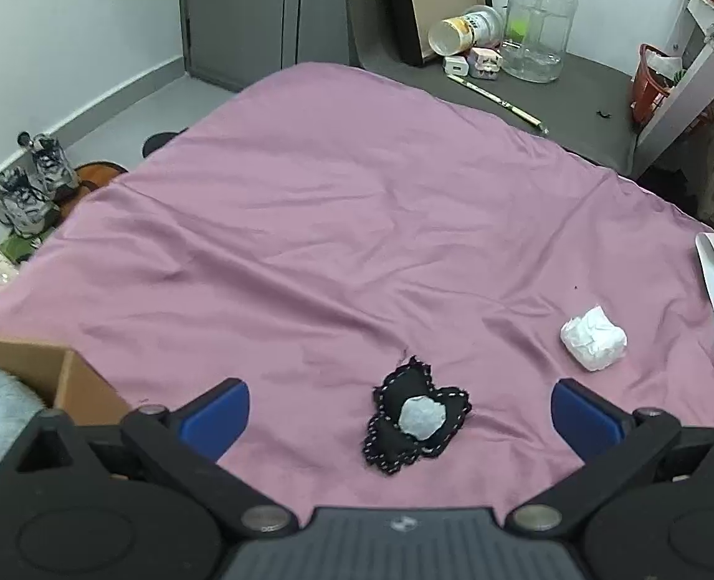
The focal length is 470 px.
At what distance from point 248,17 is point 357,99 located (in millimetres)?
948

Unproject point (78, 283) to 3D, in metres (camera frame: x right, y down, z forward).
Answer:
(-0.227, -0.003, 0.328)

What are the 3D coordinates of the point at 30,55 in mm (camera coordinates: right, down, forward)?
(-903, -609, 898)

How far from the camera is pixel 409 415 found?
10.38 inches

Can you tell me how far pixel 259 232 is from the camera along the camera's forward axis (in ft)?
1.228

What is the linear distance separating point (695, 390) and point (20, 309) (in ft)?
1.777

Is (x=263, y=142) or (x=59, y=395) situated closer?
(x=59, y=395)

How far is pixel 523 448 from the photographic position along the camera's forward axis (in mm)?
269

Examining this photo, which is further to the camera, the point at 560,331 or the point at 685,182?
the point at 685,182

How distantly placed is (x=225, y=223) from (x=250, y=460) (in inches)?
7.82

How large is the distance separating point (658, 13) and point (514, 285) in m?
0.752

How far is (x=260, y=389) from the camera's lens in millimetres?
294

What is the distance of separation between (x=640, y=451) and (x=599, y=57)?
3.218 ft

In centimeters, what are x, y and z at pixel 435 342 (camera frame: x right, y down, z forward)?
(5.5, 3.7, 32.3)

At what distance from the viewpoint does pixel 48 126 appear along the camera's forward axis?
1076 mm

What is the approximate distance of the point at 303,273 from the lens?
35.0 centimetres

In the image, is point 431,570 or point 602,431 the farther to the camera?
point 602,431

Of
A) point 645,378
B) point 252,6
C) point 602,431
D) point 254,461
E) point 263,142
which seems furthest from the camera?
point 252,6

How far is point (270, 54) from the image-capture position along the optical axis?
1.231 m

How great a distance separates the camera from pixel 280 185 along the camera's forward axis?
410mm

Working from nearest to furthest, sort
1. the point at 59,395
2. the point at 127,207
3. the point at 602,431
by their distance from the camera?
1. the point at 602,431
2. the point at 59,395
3. the point at 127,207

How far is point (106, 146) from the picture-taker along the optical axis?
1.173 m

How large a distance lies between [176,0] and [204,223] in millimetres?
1321
